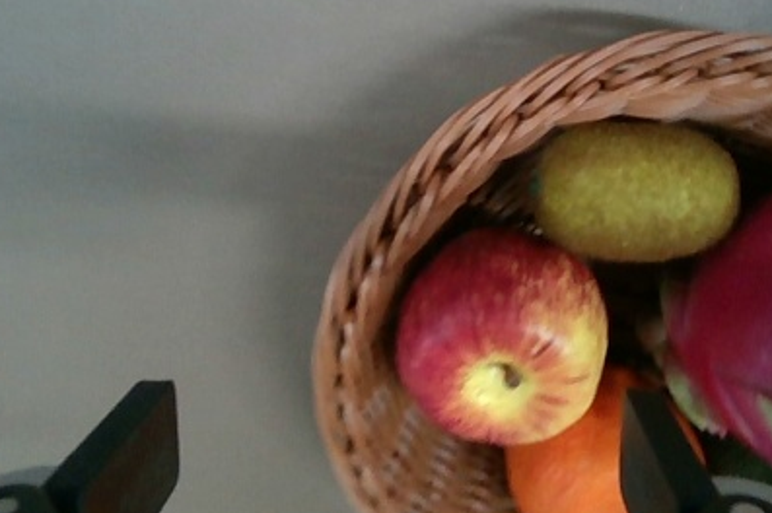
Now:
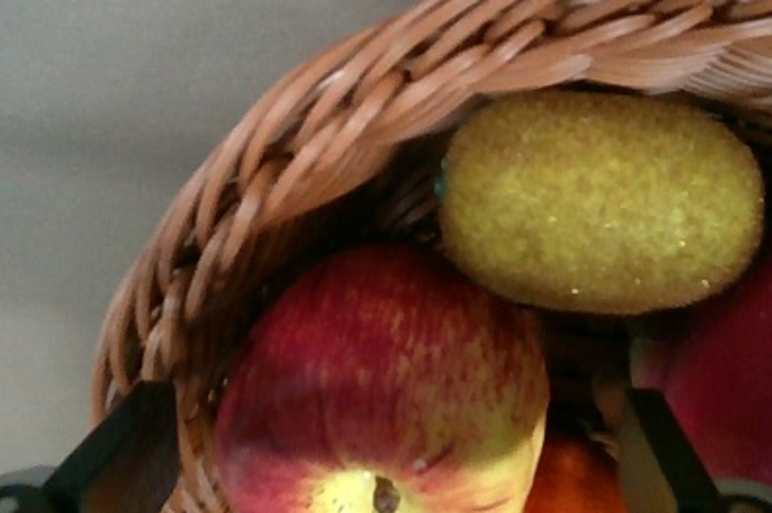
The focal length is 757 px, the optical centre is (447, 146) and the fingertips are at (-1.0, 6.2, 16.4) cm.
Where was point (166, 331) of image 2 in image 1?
[374, 279]
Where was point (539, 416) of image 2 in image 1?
[603, 328]
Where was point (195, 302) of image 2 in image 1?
[392, 260]
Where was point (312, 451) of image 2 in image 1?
[468, 347]
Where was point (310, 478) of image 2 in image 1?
[465, 366]
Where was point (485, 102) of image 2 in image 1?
[561, 130]
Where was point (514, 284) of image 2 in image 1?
[586, 242]
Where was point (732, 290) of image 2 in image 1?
[722, 244]
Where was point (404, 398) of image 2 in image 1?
[524, 310]
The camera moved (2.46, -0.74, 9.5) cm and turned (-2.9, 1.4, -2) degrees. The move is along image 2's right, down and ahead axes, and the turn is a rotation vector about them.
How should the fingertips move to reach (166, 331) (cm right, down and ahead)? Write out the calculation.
Match in image 1: (374, 279)
Lens distortion: small
Corrected for the turn = (374, 279) rotated by (2.9, -1.4, 2) degrees = (352, 237)
Shift in x = 352 − 166 = 186 px
Pixels from centre = 352 − 447 = -95 px
Depth = (focal length × move right − pixels from centre × move ahead) ÷ shift = (757 × 2.46 − (-95) × 9.5) ÷ 186 = (1862.22 − (-902.5)) ÷ 186 = 2764.72 ÷ 186 = 14.9 cm
Right of the camera = (x − centre x) × depth ÷ focal length = (166 − 447) × 14.9 ÷ 757 = -5.5 cm
Down from the camera = (y − centre y) × depth ÷ focal length = (331 − 146) × 14.9 ÷ 757 = 3.6 cm
Offset = (right, down, depth) − fingertips = (-5.5, 3.6, 14.9) − (-1.0, 6.2, 16.4) = (-4.5, -2.6, -1.5) cm
Between the fingers? no
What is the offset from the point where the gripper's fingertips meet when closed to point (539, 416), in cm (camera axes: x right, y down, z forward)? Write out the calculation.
Match in image 1: (603, 328)
Lens distortion: small
Corrected for the turn = (603, 328) rotated by (2.9, -1.4, 2) degrees = (577, 292)
Shift in y = 292 − 416 = -124 px
Pixels from centre = 292 − 146 = 146 px
Depth = (focal length × move down − pixels from centre × move ahead) ÷ shift = (757 × (-0.74) − 146 × 9.5) ÷ (-124) = (-560.18 − 1387) ÷ (-124) = -1947.18 ÷ (-124) = 15.7 cm
Right of the camera = (x − centre x) × depth ÷ focal length = (539 − 447) × 15.7 ÷ 757 = 1.9 cm
Down from the camera = (y − centre y) × depth ÷ focal length = (416 − 146) × 15.7 ÷ 757 = 5.6 cm
Offset = (right, down, depth) − fingertips = (1.9, 5.6, 15.7) − (-1.0, 6.2, 16.4) = (2.9, -0.6, -0.7) cm
Between the fingers? maybe
